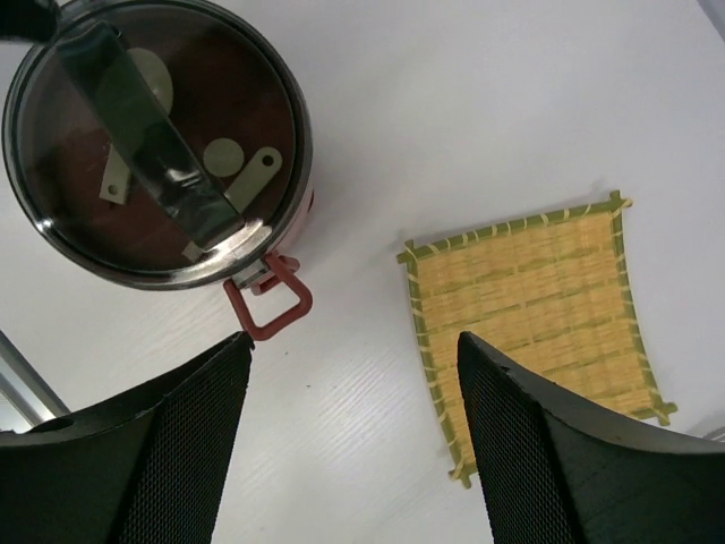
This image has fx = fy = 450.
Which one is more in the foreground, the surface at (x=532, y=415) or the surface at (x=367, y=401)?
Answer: The surface at (x=532, y=415)
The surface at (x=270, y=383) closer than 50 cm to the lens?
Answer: Yes
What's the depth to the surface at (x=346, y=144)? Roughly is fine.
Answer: 40 cm
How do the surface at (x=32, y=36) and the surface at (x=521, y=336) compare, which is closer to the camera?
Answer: The surface at (x=32, y=36)
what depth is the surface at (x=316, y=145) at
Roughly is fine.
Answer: 40 cm
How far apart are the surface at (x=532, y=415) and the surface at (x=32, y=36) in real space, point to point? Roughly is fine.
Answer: 25 cm
